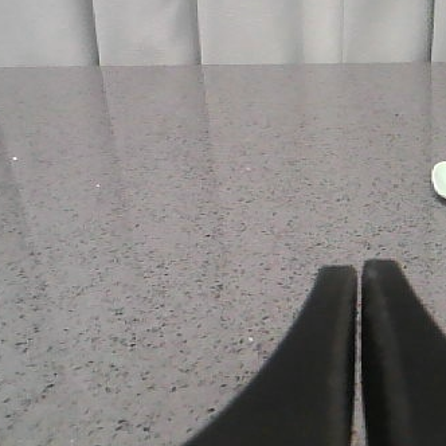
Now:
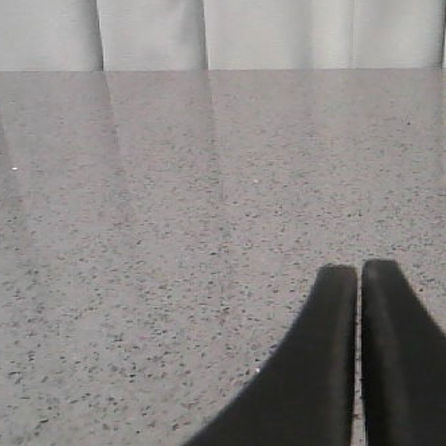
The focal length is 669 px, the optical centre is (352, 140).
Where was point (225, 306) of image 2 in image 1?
[219, 283]
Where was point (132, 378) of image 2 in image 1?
[132, 347]
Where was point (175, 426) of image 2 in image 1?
[173, 389]
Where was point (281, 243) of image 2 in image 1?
[273, 226]
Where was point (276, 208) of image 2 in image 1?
[267, 194]
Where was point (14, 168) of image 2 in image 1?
[14, 158]
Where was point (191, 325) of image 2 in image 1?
[187, 300]
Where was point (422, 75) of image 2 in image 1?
[410, 70]
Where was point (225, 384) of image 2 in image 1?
[220, 352]
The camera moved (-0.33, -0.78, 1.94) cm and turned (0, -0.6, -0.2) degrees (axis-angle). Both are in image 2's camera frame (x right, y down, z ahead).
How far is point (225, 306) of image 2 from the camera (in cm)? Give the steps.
Same point in image 1: (219, 283)
Lens distortion: small
Corrected for the turn = (219, 283) rotated by (0, 0.6, 0.2) degrees = (226, 282)
Parallax in y = 282 - 306 = -24 px
Pixels from centre = 282 - 140 = 142 px
Depth = (focal length × move down - pixels from centre × move ahead) / parallax = (669 × (-0.78) - 142 × 1.94) / (-24) = (-521.82 - 275.48) / (-24) = -797.3 / (-24) = 33.2 cm
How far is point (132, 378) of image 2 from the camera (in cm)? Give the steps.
Same point in image 1: (132, 347)
Lens distortion: small
Corrected for the turn = (132, 347) rotated by (0, 0.6, 0.2) degrees = (139, 346)
Parallax in y = 346 - 378 = -32 px
Pixels from centre = 346 - 140 = 206 px
Depth = (focal length × move down - pixels from centre × move ahead) / parallax = (669 × (-0.78) - 206 × 1.94) / (-32) = (-521.82 - 399.64) / (-32) = -921.46 / (-32) = 28.8 cm
